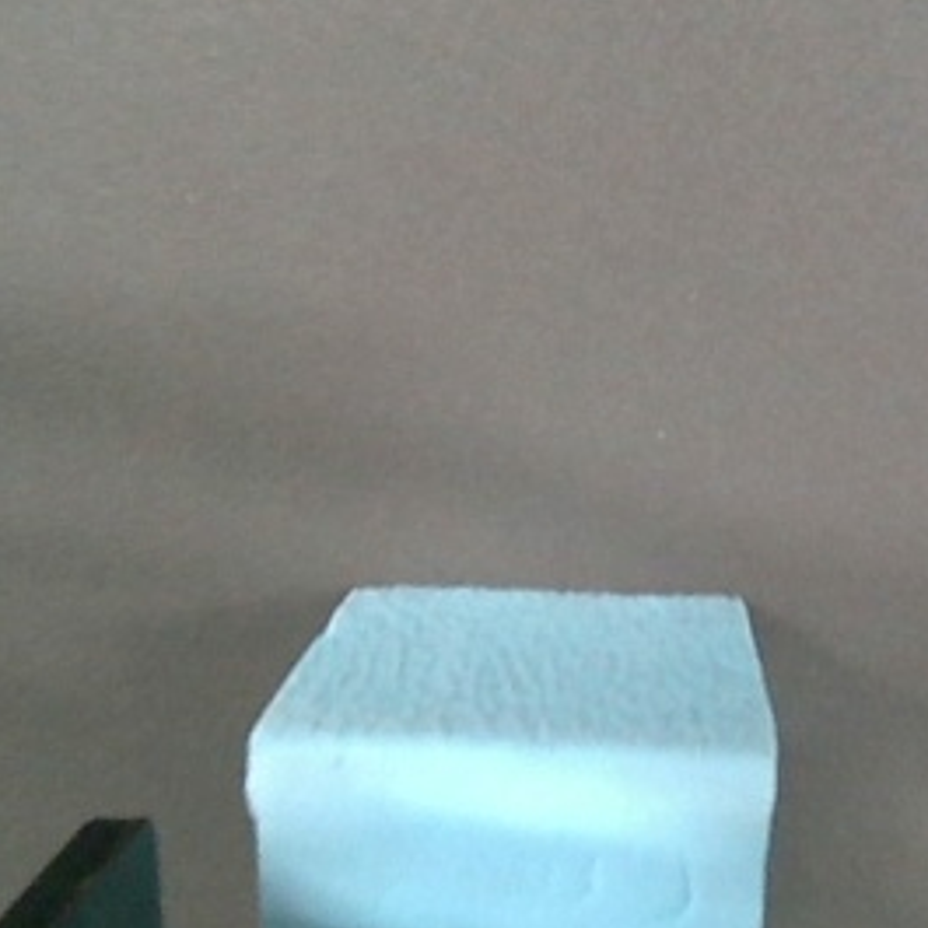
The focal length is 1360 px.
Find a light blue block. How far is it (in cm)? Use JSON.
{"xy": [513, 786], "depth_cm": 14.1}
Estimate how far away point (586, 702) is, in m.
0.156
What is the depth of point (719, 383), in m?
0.197
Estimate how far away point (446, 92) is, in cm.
19.1
